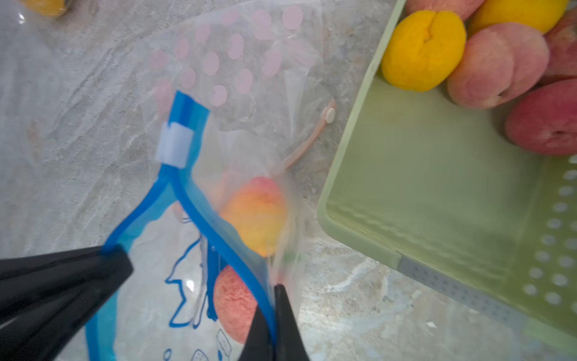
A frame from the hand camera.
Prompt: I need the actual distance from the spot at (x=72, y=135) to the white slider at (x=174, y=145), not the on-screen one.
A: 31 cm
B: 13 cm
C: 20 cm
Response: A

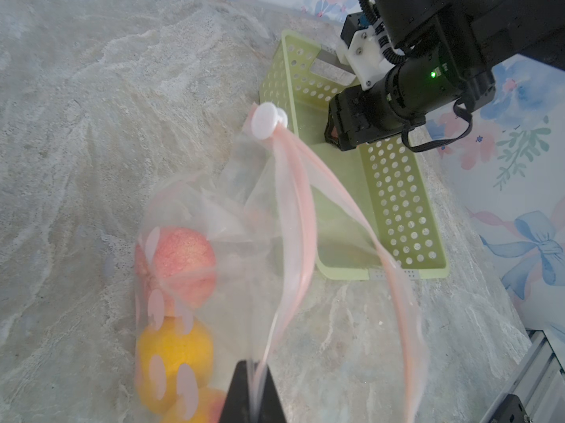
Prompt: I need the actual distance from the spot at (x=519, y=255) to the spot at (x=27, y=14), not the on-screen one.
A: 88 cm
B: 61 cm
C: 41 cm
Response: A

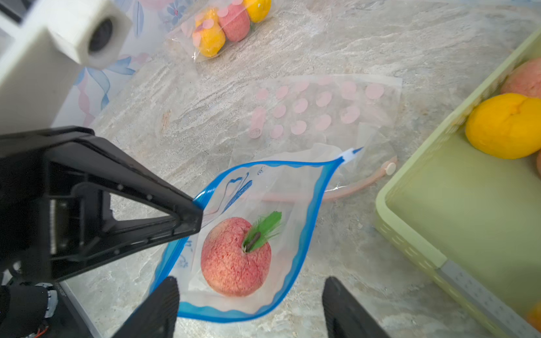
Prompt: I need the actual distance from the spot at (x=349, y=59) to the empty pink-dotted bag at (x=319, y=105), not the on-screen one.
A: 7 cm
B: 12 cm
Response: B

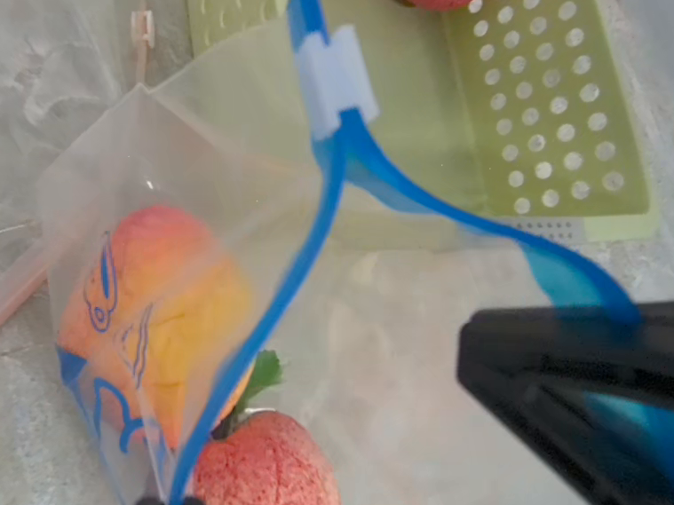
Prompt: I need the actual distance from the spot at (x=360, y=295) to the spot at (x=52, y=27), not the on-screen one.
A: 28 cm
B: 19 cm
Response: B

